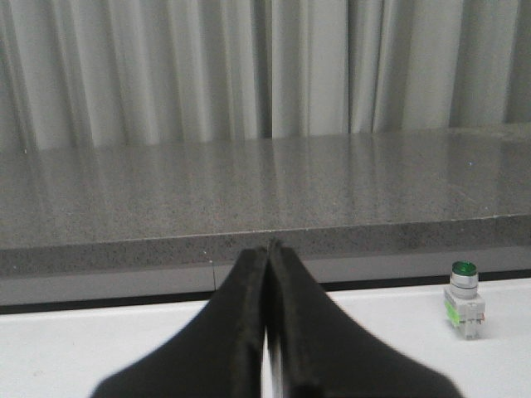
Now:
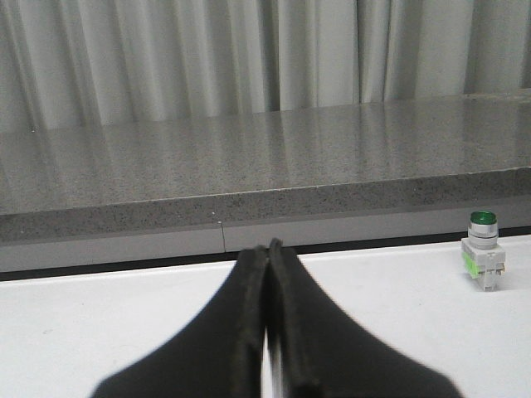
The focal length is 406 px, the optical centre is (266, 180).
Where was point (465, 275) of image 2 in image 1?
[447, 322]
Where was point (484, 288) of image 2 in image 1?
[466, 337]
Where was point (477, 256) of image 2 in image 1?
[458, 306]
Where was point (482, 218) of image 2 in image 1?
[463, 269]
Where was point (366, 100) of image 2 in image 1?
[355, 130]
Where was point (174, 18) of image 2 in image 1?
[170, 46]
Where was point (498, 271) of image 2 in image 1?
[478, 320]
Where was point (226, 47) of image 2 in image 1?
[220, 75]
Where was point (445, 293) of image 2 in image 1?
[428, 341]
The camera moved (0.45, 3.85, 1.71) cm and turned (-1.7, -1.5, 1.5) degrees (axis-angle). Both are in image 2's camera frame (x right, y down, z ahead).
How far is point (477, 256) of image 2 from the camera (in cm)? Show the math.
Same point in image 1: (458, 306)
Lens distortion: small
With the camera's turn undone = (458, 306) rotated by (1.7, 1.5, -1.5) degrees = (473, 289)
Parallax in y = 289 - 256 = 33 px
Pixels from centre = 289 - 180 = 109 px
Depth = (focal length * move down - pixels from centre * move ahead) / parallax = (406 * 3.85 - 109 * 1.71) / 33 = (1563.1 - 186.39) / 33 = 1376.71 / 33 = 41.7 cm
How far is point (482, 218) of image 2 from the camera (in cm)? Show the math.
Same point in image 1: (463, 269)
Lens distortion: small
With the camera's turn undone = (463, 269) rotated by (1.7, 1.5, -1.5) degrees = (477, 252)
Parallax in y = 252 - 218 = 34 px
Pixels from centre = 252 - 180 = 72 px
Depth = (focal length * move down - pixels from centre * move ahead) / parallax = (406 * 3.85 - 72 * 1.71) / 34 = (1563.1 - 123.12) / 34 = 1439.98 / 34 = 42.4 cm
